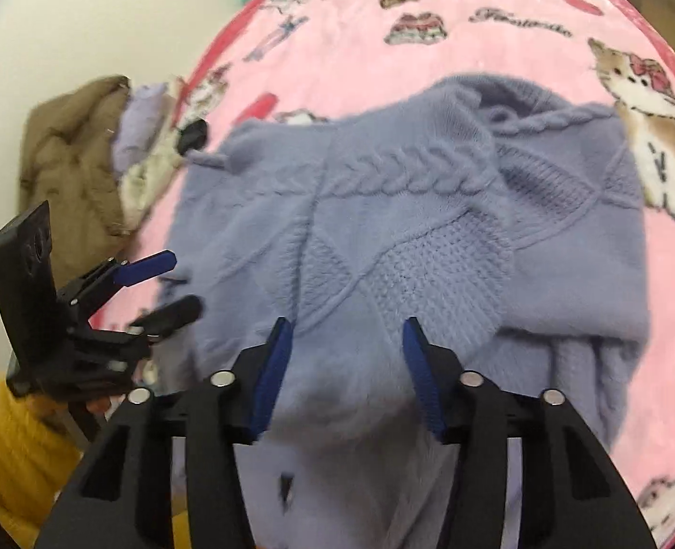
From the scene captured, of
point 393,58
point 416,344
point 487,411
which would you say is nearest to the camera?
point 487,411

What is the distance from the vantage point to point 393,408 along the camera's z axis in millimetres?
182

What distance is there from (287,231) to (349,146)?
88mm

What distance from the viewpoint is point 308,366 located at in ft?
0.693

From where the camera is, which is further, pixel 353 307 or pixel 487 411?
pixel 353 307

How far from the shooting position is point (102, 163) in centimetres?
40.7

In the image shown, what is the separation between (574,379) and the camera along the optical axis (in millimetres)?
124

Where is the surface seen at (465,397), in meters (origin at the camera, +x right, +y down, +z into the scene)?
(0.035, 0.035, 0.071)

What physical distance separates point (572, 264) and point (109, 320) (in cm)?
74.3

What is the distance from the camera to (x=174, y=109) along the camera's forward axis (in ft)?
1.933

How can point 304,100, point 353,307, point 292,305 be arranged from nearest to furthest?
point 353,307, point 292,305, point 304,100

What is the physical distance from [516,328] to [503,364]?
0.025 m

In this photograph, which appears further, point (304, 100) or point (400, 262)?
point (304, 100)

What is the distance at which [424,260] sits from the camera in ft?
0.582

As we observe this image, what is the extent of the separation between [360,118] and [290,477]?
1.037 feet

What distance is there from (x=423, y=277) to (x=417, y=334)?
0.079 metres

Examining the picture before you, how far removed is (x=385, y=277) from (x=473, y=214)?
0.229ft

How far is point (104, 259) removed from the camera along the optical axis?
424 millimetres

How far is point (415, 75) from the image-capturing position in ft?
0.954

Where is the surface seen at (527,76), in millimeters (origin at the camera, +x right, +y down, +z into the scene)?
(210, -214, 215)

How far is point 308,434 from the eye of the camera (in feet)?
0.675

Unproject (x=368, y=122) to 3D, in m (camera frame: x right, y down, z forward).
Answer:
(0.026, -0.129, 0.224)
